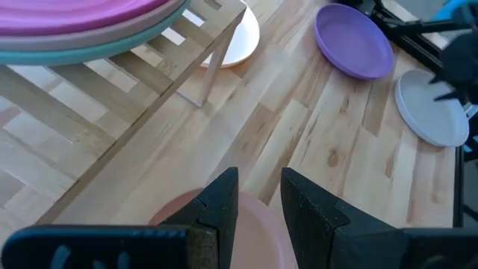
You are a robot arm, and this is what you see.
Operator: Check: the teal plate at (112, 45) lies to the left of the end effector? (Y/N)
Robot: Y
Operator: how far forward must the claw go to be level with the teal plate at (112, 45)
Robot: 44 mm from the fingertips.
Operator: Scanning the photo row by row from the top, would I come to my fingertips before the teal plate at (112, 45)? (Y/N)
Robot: N.
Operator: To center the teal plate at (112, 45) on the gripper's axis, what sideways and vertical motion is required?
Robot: Shift 81 mm to the left and 57 mm up.
